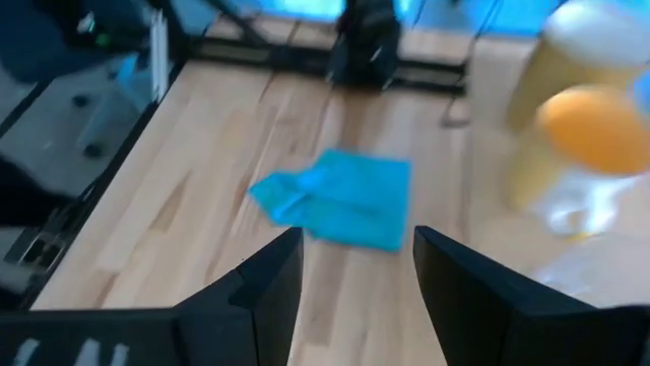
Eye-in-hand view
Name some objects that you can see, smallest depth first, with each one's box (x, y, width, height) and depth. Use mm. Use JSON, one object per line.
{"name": "container with orange lid", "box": [507, 86, 143, 151], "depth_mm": 244}
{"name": "clear plastic container", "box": [532, 234, 118, 73], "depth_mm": 290}
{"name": "teal cloth", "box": [250, 149, 161, 102], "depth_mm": 481}

